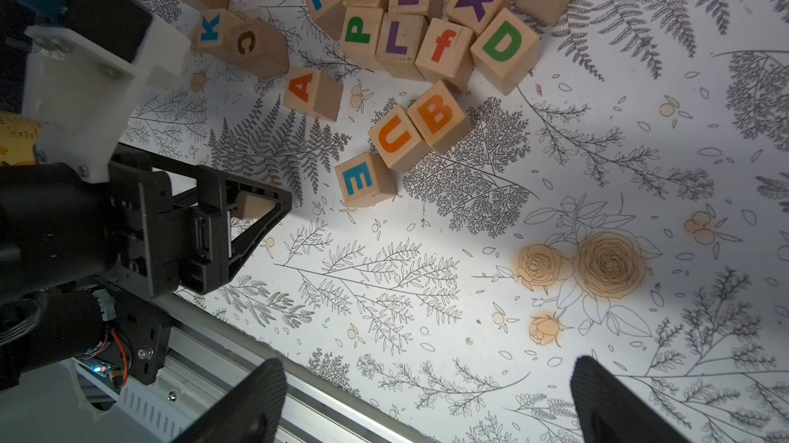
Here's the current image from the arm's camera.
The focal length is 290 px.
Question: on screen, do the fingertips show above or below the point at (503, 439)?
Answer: Above

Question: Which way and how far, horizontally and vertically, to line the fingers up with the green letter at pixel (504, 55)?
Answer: Right: 1.8 inches and up: 3.3 inches

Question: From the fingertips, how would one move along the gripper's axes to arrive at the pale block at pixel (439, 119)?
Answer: Right: 0.3 inches, up: 2.0 inches and forward: 5.1 inches

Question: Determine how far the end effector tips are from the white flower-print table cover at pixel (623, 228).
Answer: 6.1 inches

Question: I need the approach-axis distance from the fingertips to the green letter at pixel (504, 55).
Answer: 5.2 inches

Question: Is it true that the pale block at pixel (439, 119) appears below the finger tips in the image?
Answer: No

